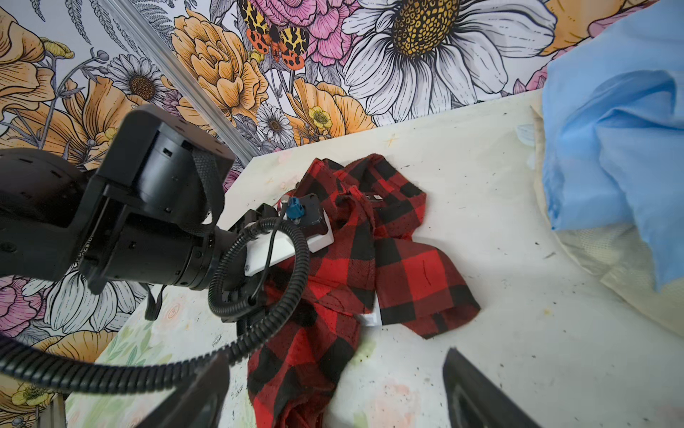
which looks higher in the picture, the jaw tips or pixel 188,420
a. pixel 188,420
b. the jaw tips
b. the jaw tips

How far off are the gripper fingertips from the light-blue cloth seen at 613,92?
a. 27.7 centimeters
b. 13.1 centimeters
a. 27.7 centimeters

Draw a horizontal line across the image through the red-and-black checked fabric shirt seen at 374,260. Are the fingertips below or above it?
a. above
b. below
b. below

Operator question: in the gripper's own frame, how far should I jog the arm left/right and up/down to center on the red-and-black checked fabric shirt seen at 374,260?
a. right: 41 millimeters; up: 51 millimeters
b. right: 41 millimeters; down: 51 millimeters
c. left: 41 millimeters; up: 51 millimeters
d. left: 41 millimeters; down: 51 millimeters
b. right: 41 millimeters; down: 51 millimeters

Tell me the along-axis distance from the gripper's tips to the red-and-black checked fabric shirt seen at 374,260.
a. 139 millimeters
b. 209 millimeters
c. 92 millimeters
a. 139 millimeters

